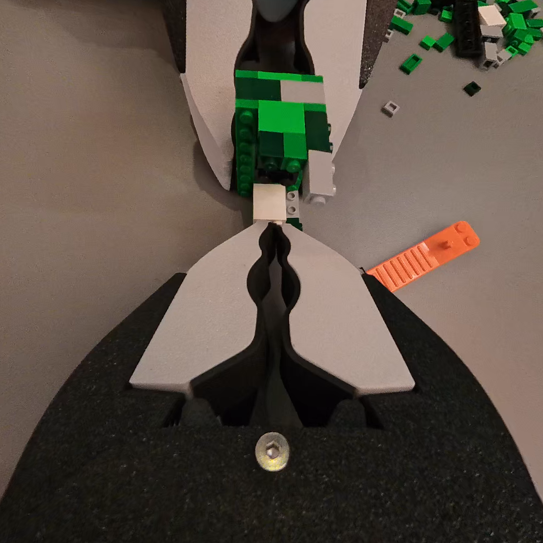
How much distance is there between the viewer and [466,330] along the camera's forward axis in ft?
0.495

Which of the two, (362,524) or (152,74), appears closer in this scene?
(362,524)

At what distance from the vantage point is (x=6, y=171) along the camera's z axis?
0.494ft

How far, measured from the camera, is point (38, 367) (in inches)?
5.21

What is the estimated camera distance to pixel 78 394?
64 mm

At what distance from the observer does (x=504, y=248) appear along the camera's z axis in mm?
163

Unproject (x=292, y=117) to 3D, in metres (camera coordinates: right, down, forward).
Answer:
(0.007, -0.053, 0.096)

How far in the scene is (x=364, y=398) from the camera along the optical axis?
0.064m

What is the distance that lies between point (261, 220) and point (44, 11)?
8.06 inches

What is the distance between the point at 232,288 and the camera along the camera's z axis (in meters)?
0.090

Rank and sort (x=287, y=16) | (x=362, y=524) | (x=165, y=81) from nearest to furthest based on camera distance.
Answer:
(x=362, y=524) < (x=287, y=16) < (x=165, y=81)

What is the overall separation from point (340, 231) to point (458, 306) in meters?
0.072

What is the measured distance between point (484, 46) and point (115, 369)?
28.5cm

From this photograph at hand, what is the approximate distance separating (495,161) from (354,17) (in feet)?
0.424

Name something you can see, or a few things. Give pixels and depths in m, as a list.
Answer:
- small white brick (269, 206): 0.131 m

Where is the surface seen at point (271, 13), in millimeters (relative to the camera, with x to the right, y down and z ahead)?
(0, -127, 134)

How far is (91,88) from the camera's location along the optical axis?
166 millimetres

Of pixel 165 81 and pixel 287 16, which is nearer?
pixel 287 16
